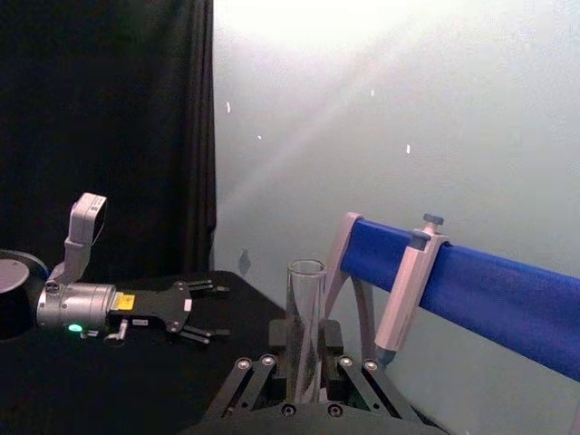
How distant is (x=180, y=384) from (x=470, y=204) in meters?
0.466

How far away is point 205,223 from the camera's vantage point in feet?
3.587

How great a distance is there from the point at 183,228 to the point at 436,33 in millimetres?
855

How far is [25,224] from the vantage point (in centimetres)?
89.3

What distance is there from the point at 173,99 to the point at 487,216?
2.930 ft

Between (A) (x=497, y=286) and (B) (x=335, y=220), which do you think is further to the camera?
(B) (x=335, y=220)

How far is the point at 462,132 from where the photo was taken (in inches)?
17.16

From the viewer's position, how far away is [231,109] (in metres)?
0.977

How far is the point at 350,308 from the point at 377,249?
24.3 centimetres

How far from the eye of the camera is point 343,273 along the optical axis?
452mm

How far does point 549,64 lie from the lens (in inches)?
14.03

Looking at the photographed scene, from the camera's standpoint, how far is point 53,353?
56.9 centimetres

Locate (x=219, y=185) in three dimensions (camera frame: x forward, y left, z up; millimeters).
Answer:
(1067, 203, 97)

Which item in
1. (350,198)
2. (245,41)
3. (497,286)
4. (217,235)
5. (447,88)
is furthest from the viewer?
(217,235)

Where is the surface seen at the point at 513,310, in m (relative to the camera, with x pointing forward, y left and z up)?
(0.283, -0.181, -0.074)

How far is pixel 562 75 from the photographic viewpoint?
0.348m

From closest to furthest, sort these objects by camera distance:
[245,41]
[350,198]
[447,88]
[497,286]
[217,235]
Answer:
1. [497,286]
2. [447,88]
3. [350,198]
4. [245,41]
5. [217,235]

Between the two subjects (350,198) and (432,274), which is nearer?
(432,274)

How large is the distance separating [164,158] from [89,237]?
2.343 feet

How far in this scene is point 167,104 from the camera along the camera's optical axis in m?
1.015

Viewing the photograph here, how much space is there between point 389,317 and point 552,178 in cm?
21.9

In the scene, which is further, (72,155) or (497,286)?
(72,155)

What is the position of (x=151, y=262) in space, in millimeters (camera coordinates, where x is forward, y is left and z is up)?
(1068, 408, -134)
